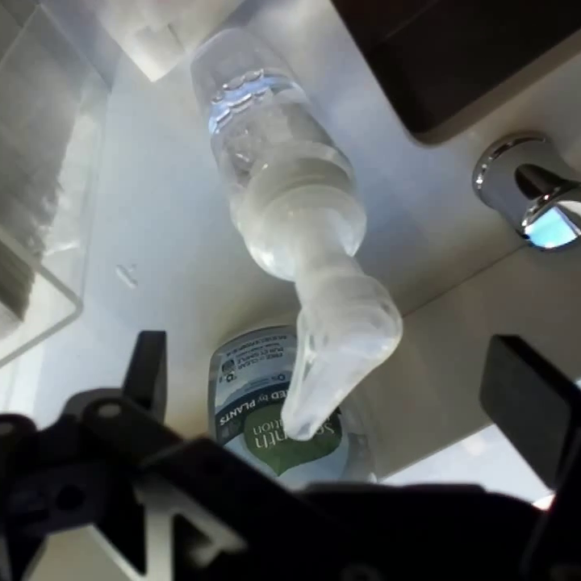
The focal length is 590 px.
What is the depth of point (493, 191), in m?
0.320
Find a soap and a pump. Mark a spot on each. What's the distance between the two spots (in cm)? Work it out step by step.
Soap: at (248, 411), depth ≈ 33.4 cm
Pump: at (306, 214), depth ≈ 18.5 cm
Difference in the image plane ≈ 9.3 cm
Depth difference = 33.4 - 18.5 = 14.9 cm
Straight-line distance = √(difference in the image plane² + depth difference²) = √(9.3² + 14.9²) = 17.6 cm
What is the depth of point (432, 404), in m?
0.344
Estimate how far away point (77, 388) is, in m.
0.400
